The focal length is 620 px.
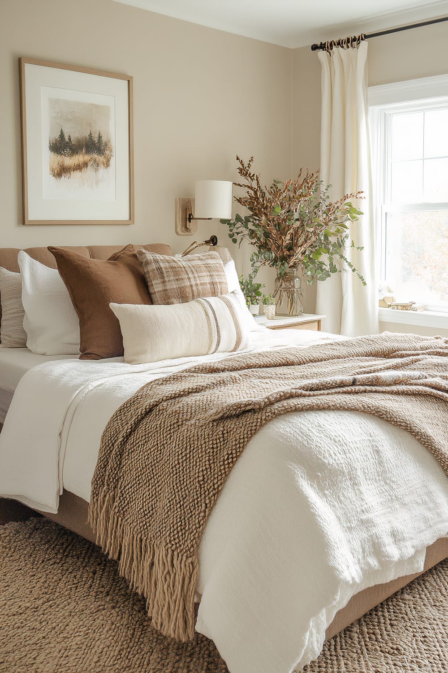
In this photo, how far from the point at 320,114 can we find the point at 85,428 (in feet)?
10.7

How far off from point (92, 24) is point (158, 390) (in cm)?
250

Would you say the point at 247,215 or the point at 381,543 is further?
the point at 247,215

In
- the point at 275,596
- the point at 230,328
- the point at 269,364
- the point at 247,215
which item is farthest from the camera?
the point at 247,215

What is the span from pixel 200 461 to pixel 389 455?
544mm

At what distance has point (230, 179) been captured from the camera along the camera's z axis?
4.34m

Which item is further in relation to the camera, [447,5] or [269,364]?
[447,5]

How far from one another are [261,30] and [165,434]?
349 cm

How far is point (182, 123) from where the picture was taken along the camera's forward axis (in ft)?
13.1

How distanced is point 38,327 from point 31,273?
10.5 inches

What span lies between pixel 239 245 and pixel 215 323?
1653mm

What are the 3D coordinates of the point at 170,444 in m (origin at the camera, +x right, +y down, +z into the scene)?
(-0.15, 0.30, 1.74)

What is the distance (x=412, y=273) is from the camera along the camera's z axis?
14.2 ft

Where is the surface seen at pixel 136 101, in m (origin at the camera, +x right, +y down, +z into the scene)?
(-0.53, -1.42, 3.75)

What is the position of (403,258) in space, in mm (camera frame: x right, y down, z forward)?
(1262, -545, 4359)

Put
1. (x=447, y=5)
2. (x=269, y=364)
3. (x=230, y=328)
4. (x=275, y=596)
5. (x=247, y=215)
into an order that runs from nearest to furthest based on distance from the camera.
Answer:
1. (x=275, y=596)
2. (x=269, y=364)
3. (x=230, y=328)
4. (x=447, y=5)
5. (x=247, y=215)

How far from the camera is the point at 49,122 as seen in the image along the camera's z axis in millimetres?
3328

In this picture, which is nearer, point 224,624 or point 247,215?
point 224,624

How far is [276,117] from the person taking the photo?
182 inches

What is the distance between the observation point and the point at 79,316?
8.85ft

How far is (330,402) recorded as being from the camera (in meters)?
1.81

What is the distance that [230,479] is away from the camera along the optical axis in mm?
1592

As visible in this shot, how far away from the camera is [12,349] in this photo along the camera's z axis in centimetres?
290
